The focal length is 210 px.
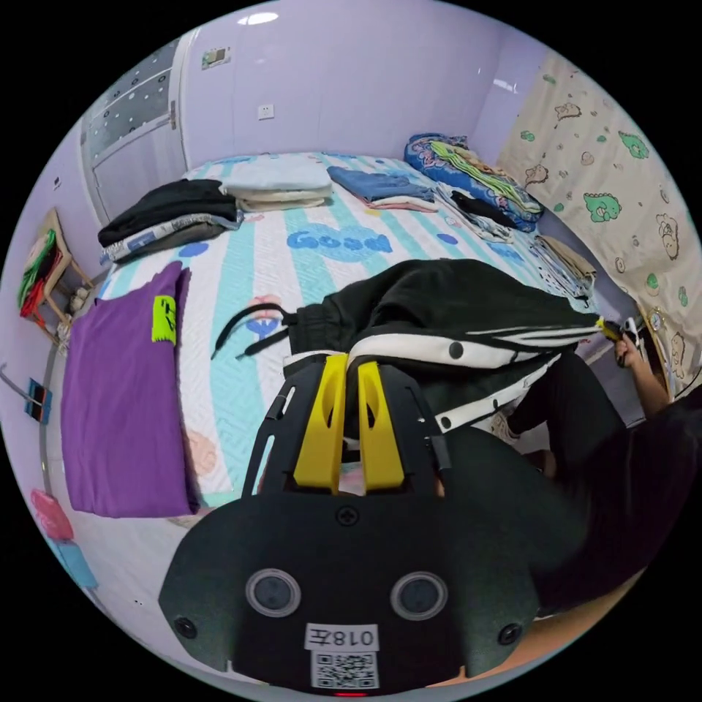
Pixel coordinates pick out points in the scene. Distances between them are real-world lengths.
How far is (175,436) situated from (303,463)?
245 millimetres

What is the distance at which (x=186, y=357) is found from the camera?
0.252m

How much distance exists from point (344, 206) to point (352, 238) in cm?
22.4

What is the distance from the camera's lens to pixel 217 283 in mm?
337

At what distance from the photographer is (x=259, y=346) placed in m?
0.280

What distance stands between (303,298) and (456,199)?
0.946 metres

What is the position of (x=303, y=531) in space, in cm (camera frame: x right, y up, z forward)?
(-1.3, -4.6, 4.2)

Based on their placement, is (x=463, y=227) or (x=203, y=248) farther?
(x=463, y=227)

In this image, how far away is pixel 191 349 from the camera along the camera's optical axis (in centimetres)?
26.1

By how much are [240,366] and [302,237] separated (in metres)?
0.379

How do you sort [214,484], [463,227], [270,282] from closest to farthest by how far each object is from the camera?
[214,484]
[270,282]
[463,227]

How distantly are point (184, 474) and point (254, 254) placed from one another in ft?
1.439

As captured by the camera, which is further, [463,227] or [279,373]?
[463,227]

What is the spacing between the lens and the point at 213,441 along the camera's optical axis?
21.8 cm

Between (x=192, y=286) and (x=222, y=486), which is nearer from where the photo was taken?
(x=222, y=486)

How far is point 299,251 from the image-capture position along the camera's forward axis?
1.408ft

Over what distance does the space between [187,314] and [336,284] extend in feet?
0.941

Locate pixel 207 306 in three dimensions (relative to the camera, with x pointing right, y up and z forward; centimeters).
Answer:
(-25.9, 9.0, 30.5)

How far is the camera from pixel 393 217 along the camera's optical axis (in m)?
0.614

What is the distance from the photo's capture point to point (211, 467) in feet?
0.674

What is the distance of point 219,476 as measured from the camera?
20.4 cm

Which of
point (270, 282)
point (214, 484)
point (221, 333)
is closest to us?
point (214, 484)

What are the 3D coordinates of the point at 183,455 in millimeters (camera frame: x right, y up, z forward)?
(-225, -131, 198)
